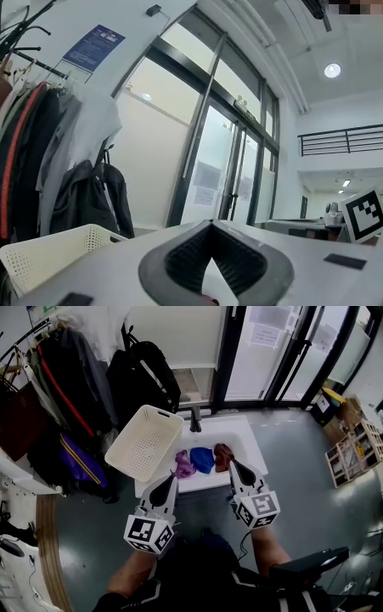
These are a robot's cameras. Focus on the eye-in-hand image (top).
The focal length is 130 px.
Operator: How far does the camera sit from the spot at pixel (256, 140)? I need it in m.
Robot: about 2.41 m
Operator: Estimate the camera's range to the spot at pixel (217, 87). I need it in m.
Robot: about 1.78 m
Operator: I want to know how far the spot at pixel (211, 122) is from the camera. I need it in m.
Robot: about 1.77 m
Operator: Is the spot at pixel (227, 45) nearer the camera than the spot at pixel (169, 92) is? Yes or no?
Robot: no
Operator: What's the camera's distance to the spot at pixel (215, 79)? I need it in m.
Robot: about 1.89 m
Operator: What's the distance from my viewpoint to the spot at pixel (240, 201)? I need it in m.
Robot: about 1.94 m
